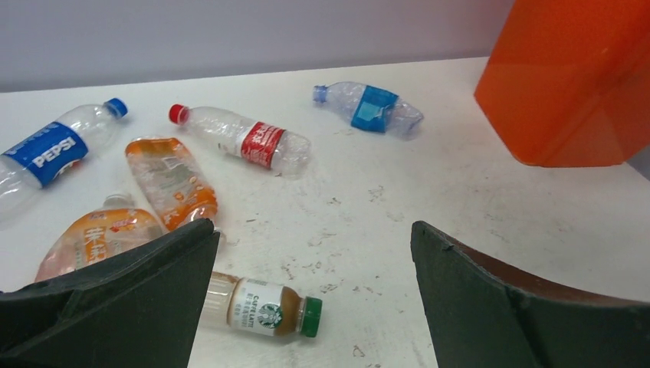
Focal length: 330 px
What's the range from the camera to pixel (207, 321)? [mm] Format: JSON Answer: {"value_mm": 367}
depth check: pixel (86, 326) beyond pixel (176, 97)? Format: JSON Answer: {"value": false}
which one closer to camera, pixel (520, 14) or pixel (408, 255)? Format: JSON Answer: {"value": "pixel (408, 255)"}
